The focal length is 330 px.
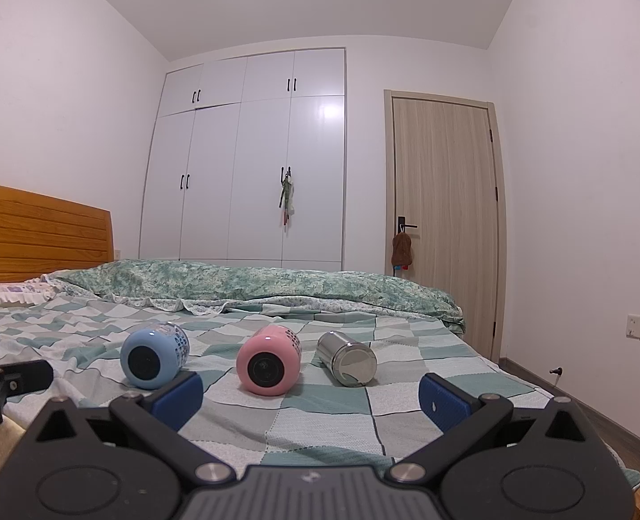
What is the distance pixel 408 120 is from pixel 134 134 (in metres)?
2.281

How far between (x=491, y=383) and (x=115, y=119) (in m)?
2.889

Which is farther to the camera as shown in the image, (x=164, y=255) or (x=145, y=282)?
(x=164, y=255)

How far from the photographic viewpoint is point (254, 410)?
0.328 metres

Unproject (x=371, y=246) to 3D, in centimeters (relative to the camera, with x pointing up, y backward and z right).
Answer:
(9.9, -237.1, 36.9)

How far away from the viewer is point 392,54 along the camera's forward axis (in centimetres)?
244.9

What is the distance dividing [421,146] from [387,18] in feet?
4.041

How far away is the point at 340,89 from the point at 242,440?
8.936 ft

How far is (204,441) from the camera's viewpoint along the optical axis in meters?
0.254

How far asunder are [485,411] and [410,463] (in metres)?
0.032

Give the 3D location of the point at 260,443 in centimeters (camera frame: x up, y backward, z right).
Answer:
(-15.8, -25.2, -5.2)

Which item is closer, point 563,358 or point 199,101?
point 563,358

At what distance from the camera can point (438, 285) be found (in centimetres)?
229.2

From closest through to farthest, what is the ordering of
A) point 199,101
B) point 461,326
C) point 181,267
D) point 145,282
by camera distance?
point 461,326 < point 145,282 < point 181,267 < point 199,101

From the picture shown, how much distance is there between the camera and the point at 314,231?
2.422 metres

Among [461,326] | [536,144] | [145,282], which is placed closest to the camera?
[461,326]

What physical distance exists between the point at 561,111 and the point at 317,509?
217.8cm

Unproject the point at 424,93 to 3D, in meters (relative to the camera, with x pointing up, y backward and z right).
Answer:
(1.391, -2.394, 0.850)

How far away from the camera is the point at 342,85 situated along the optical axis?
2.473 m

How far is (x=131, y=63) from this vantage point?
215.9 cm

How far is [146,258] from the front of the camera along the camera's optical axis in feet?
8.455

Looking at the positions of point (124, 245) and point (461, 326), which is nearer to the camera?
point (461, 326)

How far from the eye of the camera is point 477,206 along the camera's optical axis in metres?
2.296
